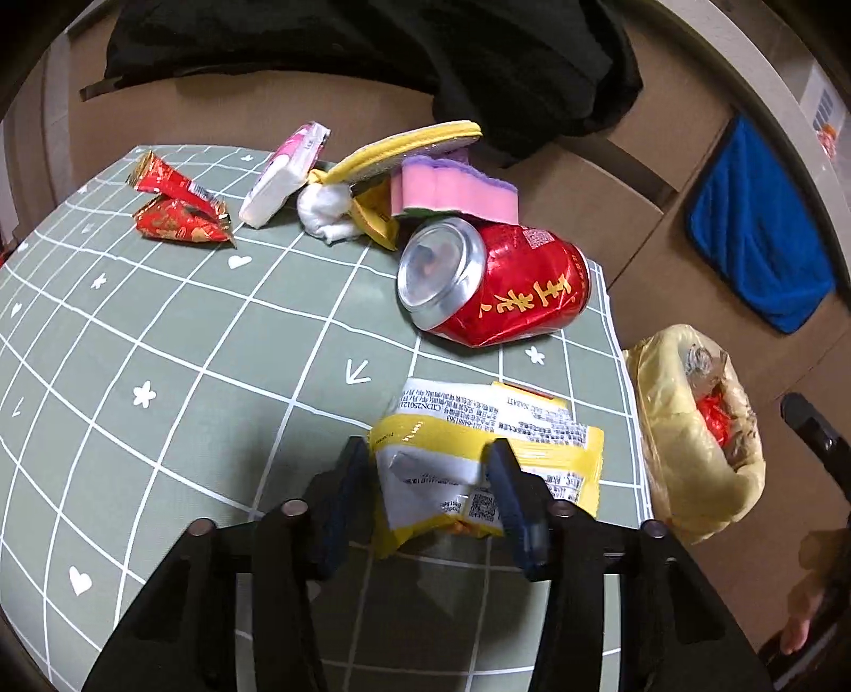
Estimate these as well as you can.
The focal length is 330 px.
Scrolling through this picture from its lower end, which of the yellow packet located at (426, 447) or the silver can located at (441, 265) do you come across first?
The yellow packet
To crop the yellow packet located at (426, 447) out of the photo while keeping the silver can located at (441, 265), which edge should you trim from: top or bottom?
Bottom
